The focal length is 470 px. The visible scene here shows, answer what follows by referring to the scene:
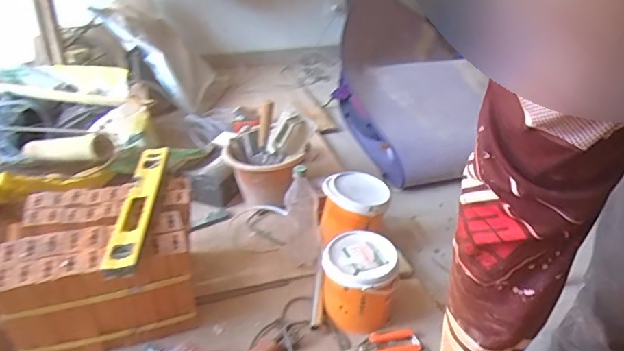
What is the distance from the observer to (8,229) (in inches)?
41.57

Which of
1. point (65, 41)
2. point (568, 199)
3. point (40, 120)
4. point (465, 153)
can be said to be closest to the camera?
point (568, 199)

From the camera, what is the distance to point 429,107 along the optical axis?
181.5 centimetres

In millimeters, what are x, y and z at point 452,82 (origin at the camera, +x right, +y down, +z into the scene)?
(582, -384, 1981)

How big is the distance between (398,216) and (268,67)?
1.273m

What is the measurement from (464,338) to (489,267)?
8.8 centimetres

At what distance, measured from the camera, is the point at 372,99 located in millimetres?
1814

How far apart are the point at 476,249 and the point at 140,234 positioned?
0.687 m

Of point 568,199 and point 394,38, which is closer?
point 568,199

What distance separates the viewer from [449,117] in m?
1.770

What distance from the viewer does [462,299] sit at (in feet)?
1.364

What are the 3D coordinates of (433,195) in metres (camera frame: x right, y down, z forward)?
(0.377, 0.061, 1.467)

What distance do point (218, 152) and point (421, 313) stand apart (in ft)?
2.659

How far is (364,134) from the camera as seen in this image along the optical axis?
6.029 ft

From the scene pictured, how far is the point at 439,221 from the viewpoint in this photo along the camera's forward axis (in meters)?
1.393

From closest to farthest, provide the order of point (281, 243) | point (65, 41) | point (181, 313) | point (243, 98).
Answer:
point (181, 313) < point (281, 243) < point (65, 41) < point (243, 98)

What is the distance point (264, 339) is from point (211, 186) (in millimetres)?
533

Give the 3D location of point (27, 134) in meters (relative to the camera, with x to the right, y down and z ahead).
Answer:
(-0.867, -0.126, 1.443)

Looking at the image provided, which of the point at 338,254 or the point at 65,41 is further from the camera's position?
the point at 65,41

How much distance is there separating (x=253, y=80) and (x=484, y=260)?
2017mm

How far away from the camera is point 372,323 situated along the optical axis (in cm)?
103.2

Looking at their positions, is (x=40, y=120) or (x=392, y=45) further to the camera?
(x=392, y=45)

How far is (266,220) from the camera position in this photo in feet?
4.409
